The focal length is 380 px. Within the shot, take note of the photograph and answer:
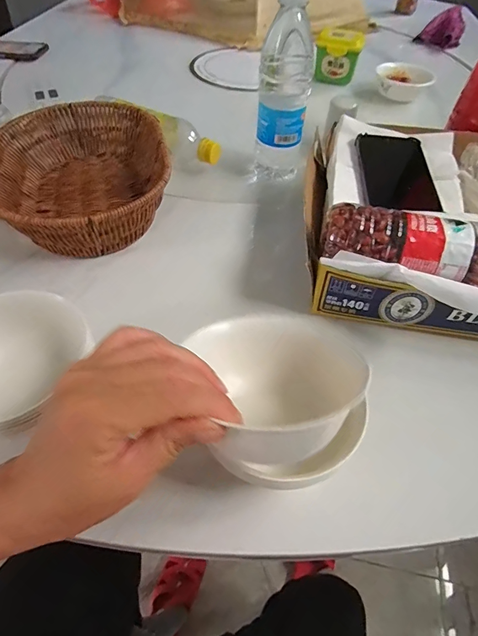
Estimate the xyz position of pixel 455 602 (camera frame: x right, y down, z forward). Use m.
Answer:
(0.486, 0.639, 0.860)

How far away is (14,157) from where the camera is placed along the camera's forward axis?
48.8 centimetres

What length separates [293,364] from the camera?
9.82 inches

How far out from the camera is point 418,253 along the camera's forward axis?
0.32m

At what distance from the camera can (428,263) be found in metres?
0.32

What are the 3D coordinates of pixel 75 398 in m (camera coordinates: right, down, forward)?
(-0.070, 0.034, 0.165)

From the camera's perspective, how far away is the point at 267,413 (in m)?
0.25

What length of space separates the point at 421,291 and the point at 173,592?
0.85m

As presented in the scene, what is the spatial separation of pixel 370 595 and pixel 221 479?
78.6 cm

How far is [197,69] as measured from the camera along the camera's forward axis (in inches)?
32.87

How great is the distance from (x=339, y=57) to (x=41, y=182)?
1.994 feet

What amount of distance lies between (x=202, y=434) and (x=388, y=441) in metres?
0.28

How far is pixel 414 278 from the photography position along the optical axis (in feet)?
1.04

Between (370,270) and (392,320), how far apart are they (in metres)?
0.07

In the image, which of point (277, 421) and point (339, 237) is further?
point (339, 237)

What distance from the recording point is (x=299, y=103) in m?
0.48

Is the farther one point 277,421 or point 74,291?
point 74,291

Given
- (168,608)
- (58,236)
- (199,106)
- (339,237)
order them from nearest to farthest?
(339,237), (58,236), (199,106), (168,608)

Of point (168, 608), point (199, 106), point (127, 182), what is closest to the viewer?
point (127, 182)

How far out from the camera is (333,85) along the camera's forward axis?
2.601 ft

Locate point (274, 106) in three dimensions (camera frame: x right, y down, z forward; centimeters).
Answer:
(4.3, -26.1, 47.0)

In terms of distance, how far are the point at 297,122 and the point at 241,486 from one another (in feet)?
1.43

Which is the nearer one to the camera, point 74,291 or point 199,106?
point 74,291
